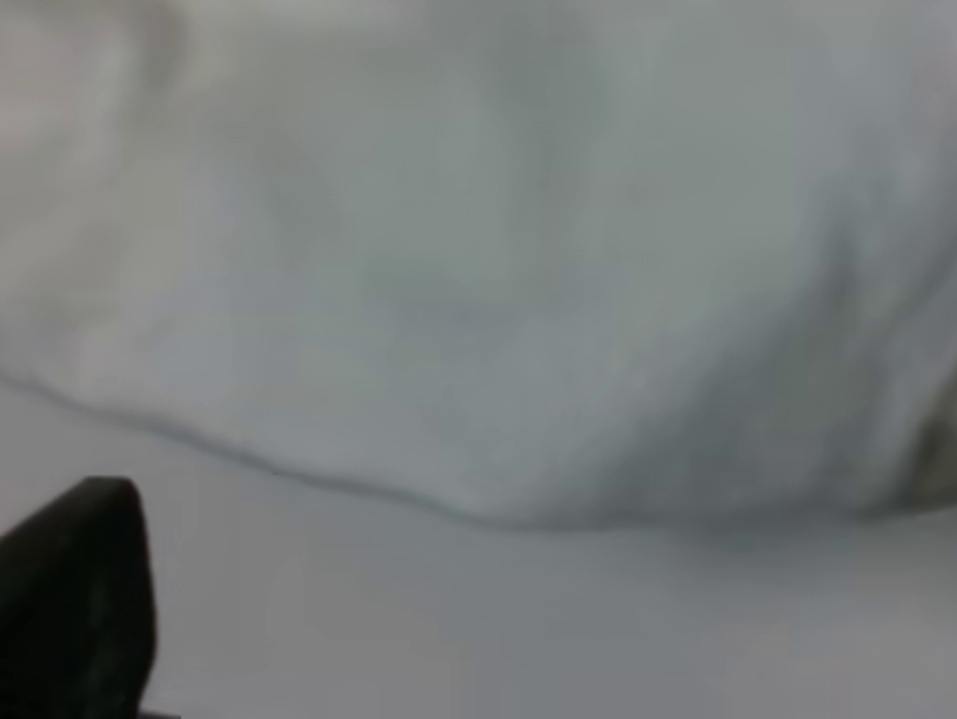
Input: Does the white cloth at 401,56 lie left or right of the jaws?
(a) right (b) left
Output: (b) left
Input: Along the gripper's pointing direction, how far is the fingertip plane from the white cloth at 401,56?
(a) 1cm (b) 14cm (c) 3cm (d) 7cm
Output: (d) 7cm
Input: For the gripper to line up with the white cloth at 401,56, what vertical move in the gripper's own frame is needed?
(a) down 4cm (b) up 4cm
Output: (b) up 4cm
